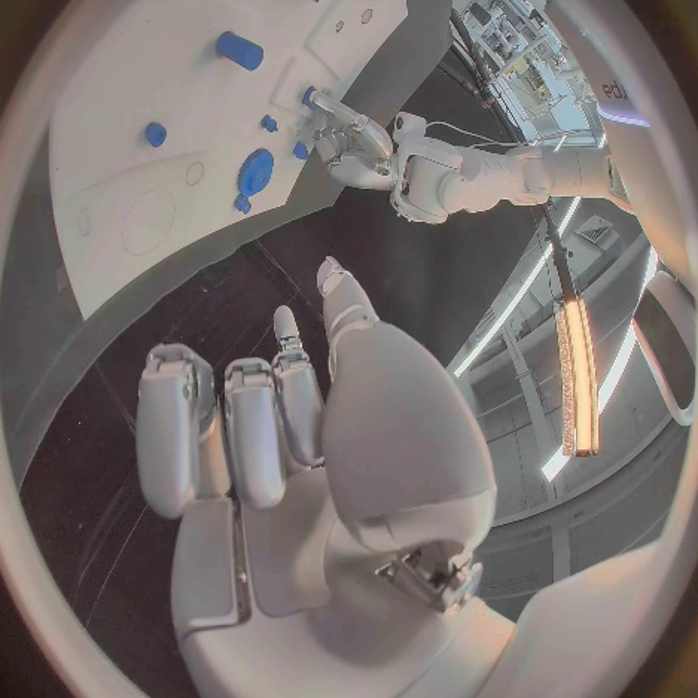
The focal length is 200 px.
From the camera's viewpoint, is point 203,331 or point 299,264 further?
point 299,264

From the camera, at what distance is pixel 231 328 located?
2.330ft

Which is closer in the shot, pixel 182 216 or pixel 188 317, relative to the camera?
pixel 182 216

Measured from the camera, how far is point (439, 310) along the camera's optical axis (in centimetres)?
111.7

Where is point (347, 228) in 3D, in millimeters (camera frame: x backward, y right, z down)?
(-915, -6, -473)

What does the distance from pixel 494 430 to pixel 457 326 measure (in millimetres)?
1967

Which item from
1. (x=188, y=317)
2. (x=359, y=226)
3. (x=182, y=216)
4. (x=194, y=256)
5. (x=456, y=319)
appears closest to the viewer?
(x=182, y=216)

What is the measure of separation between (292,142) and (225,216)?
0.465 feet

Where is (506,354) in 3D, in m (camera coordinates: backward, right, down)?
(-2.409, 2.305, 0.075)

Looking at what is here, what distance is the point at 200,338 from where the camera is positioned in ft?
2.015

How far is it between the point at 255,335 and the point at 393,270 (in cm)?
73.4

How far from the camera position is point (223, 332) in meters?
0.686

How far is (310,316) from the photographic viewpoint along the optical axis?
90.3cm

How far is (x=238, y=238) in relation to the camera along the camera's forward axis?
319mm

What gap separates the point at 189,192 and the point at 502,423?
10.431ft

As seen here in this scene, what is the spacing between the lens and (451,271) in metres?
1.053

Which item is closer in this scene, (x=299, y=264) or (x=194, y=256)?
(x=194, y=256)

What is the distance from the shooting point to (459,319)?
1143 millimetres

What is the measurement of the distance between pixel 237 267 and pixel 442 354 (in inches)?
47.56

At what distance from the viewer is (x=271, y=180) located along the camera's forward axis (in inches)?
11.06

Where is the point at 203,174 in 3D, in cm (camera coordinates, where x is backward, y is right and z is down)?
(-14.9, -15.6, -15.0)

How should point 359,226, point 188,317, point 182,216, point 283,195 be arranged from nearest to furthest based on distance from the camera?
point 182,216
point 283,195
point 188,317
point 359,226

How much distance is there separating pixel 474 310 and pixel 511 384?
6.183 ft
